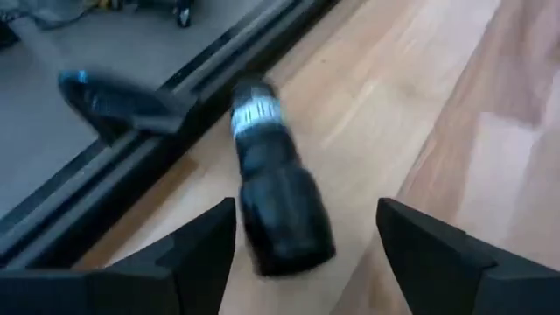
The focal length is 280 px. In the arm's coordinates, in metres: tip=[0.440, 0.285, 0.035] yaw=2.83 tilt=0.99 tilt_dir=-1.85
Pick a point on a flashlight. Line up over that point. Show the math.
Flashlight: at (273, 189)
Spot straight below the gripper: (308, 209)
Gap right in the picture ≈ -0.013 m
Gap up in the picture ≈ 0.004 m
Picture right, in the arm's axes = (cos(yaw), sin(yaw)) = (cos(2.83), sin(2.83)) = (-0.952, 0.307)
Picture up, in the arm's axes = (-sin(yaw), cos(yaw)) = (-0.307, -0.952)
Move = gap right × picture right + gap up × picture up = -0.013 × (-0.952, 0.307) + 0.004 × (-0.307, -0.952) = (0.011, -0.008) m
New position = tip + move = (0.440, 0.285) + (0.011, -0.008) = (0.451, 0.277) m
Length of the move = √(0.011² + (-0.008)²) = 0.014 m
Lined up before moving (within 0.02 m)? 0.014 < 0.02, so yes
